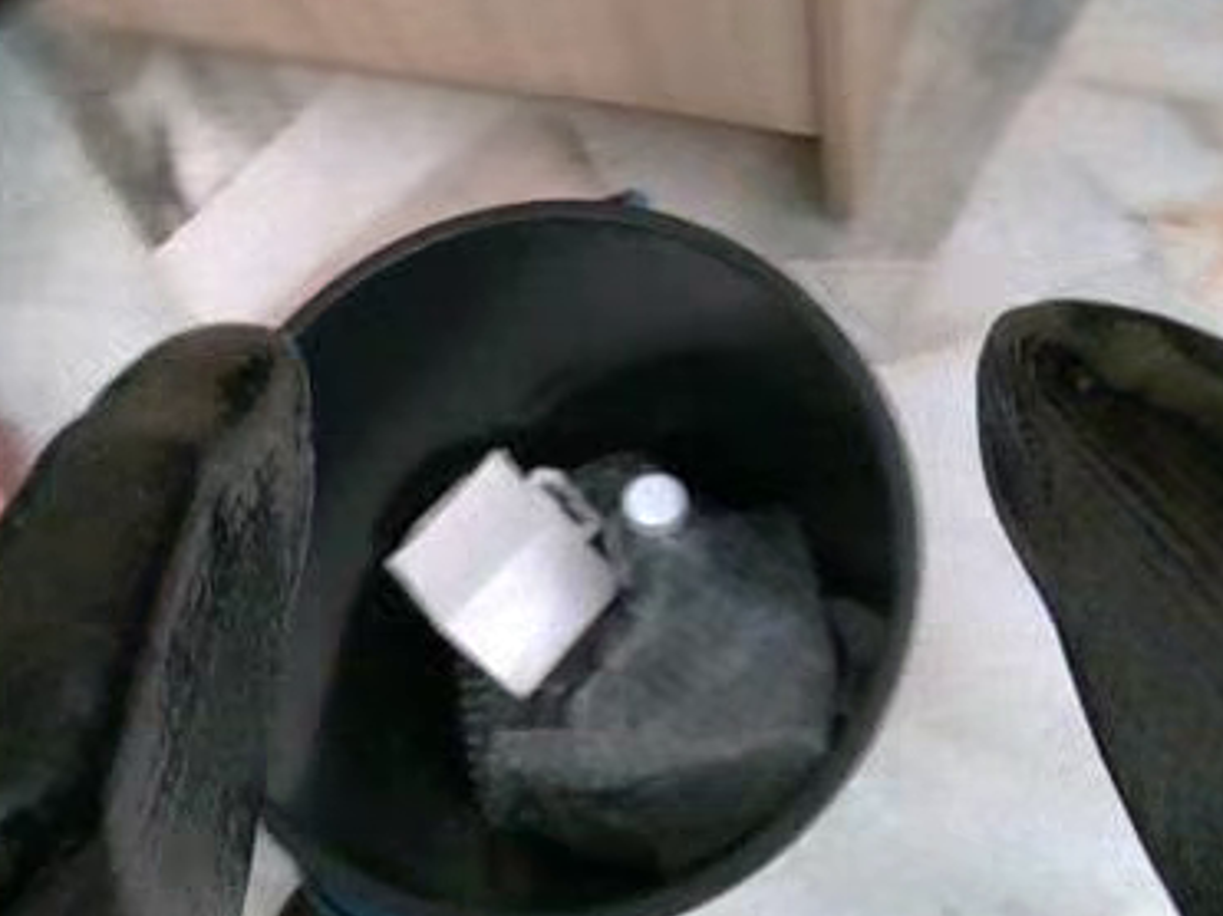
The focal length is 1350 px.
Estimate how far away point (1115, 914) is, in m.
0.649
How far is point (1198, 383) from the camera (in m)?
0.076
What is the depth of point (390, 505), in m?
0.675
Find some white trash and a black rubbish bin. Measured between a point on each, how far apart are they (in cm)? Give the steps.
White trash: pixel (502, 571), depth: about 62.6 cm
Black rubbish bin: pixel (591, 558), depth: about 62.8 cm
Offset across the image: about 4.2 cm
Depth offset = 62.8 - 62.6 = 0.2 cm
Total distance = sqrt(offset across the image^2 + depth offset^2) = sqrt(4.2^2 + 0.2^2) = 4.2 cm
